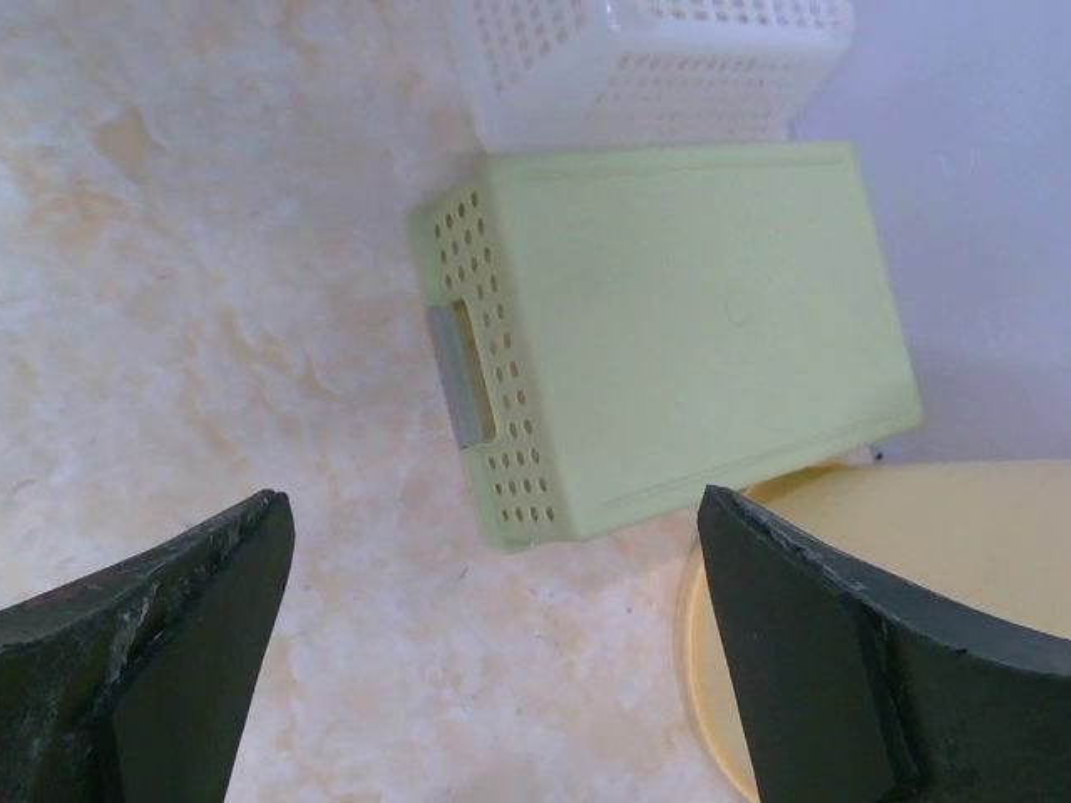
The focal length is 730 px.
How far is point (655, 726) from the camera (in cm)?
43.8
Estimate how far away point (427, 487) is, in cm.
39.7
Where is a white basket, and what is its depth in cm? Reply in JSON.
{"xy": [599, 74], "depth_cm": 39.4}
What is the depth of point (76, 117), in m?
0.35
